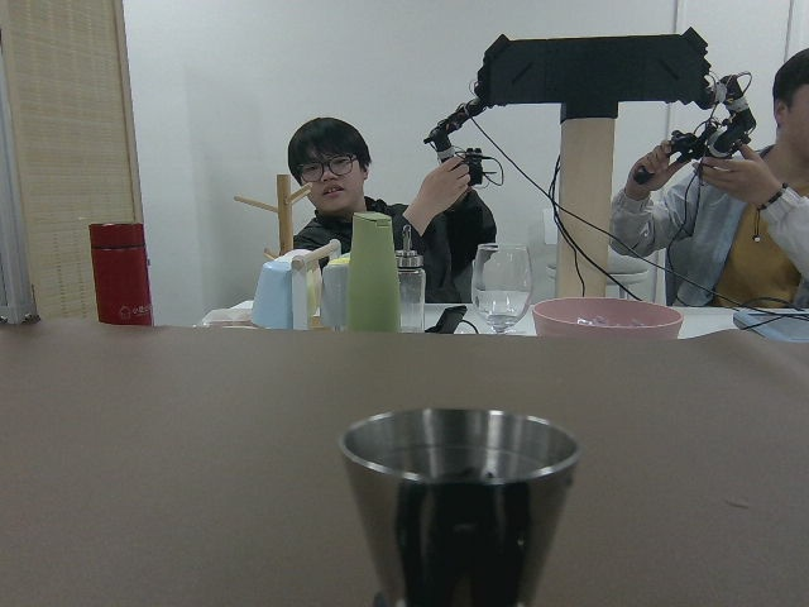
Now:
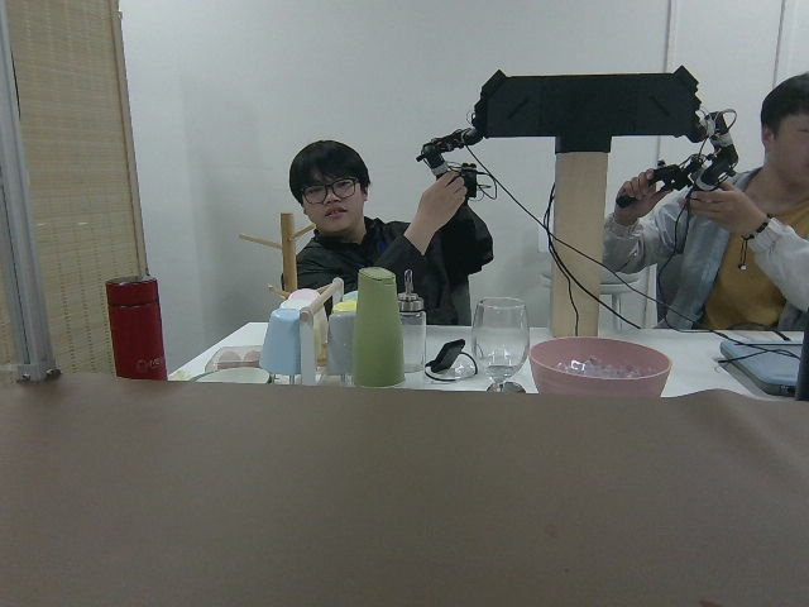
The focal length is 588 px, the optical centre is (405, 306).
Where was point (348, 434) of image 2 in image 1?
[336, 366]
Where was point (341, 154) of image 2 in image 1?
[340, 132]
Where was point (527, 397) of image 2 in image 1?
[528, 338]
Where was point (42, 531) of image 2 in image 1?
out of view
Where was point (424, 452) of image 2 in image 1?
[416, 379]
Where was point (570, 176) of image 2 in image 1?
[576, 143]
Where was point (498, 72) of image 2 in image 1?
[501, 37]
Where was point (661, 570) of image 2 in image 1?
[677, 475]
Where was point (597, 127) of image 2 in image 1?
[603, 91]
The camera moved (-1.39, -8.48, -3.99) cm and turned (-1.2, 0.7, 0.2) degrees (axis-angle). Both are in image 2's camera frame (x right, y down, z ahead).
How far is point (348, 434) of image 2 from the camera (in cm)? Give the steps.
In image 1: (336, 366)
Lens distortion: small
Corrected for the turn = (336, 366) rotated by (1.2, -0.7, -0.2) degrees = (329, 354)
Parallax in y = 354 - 434 = -80 px
Pixels from centre = 354 - 306 = 48 px
Depth = (focal length * move down - pixels from centre * move ahead) / parallax = (588 * (-8.48) - 48 * (-3.99)) / (-80) = (-4986.24 - (-191.52)) / (-80) = -4794.72 / (-80) = 59.9 cm
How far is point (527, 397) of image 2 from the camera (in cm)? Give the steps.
In image 1: (528, 338)
Lens distortion: small
Corrected for the turn = (528, 338) rotated by (1.2, -0.7, -0.2) degrees = (521, 325)
Parallax in y = 325 - 397 = -72 px
Pixels from centre = 325 - 306 = 19 px
Depth = (focal length * move down - pixels from centre * move ahead) / parallax = (588 * (-8.48) - 19 * (-3.99)) / (-72) = (-4986.24 - (-75.81)) / (-72) = -4910.43 / (-72) = 68.2 cm
